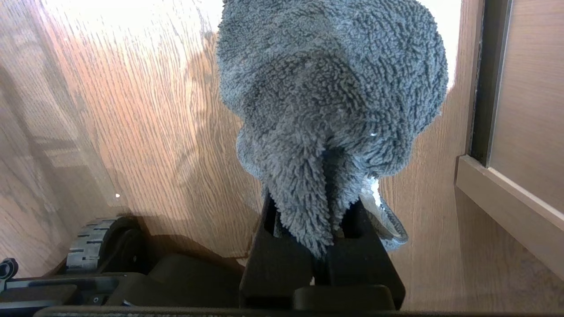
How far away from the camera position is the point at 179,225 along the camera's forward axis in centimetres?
55.2

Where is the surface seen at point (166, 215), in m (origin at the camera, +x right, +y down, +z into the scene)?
(-0.223, 0.105, 0.543)

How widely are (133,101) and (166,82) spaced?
65mm

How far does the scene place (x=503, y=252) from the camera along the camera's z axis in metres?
0.567

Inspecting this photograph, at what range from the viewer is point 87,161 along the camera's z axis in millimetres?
499

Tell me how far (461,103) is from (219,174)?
432 mm

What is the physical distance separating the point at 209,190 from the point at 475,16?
0.513 metres

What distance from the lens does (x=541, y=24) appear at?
0.340 metres

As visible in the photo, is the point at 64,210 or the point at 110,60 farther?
the point at 64,210

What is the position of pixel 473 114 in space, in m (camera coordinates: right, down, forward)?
(0.319, -0.076, 0.477)

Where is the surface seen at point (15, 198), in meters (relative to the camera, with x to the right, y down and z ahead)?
(-0.508, 0.073, 0.534)

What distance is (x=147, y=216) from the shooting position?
0.543 metres

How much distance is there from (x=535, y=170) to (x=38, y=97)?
749 mm

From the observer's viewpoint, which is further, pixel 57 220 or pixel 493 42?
pixel 57 220

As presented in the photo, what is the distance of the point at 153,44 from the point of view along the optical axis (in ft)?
1.398

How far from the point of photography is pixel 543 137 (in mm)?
361

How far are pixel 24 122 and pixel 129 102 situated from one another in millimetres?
187

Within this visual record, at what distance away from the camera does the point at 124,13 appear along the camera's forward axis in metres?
0.410

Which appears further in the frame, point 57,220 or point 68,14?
point 57,220

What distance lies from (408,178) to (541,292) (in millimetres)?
399

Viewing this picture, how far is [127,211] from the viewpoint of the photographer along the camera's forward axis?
0.538m
